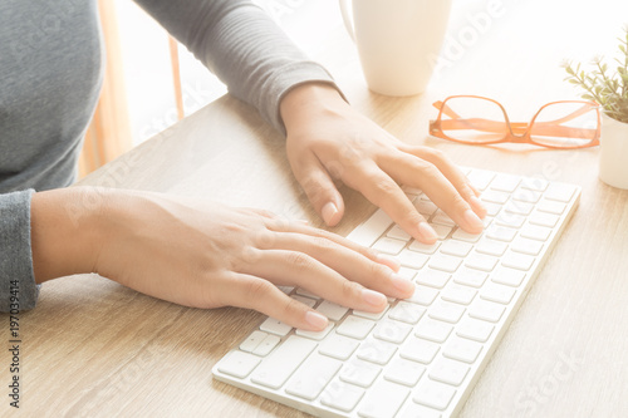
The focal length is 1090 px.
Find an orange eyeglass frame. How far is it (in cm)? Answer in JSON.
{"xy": [515, 127], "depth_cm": 86.4}
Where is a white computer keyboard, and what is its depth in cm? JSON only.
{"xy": [417, 325], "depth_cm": 63.8}
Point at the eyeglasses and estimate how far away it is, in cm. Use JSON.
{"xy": [501, 129], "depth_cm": 86.2}
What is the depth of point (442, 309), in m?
0.65
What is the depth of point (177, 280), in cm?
67.8
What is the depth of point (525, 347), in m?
0.63
